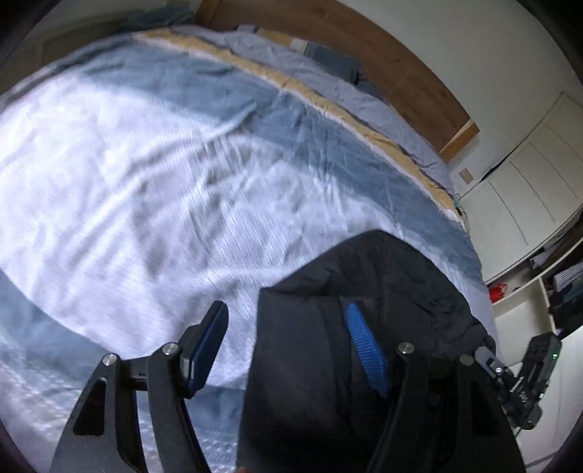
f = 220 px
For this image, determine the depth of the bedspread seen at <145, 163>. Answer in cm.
18.9 cm
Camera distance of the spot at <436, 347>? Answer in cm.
17.8 cm
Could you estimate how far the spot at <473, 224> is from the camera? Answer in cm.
131.0 cm
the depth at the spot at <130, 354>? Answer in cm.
11.0 cm
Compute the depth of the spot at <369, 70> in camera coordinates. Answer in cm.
84.9 cm
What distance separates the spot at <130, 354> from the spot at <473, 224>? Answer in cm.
197.1 cm
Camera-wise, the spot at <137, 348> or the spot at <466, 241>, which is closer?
the spot at <137, 348>
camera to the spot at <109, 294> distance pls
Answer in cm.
12.1 cm
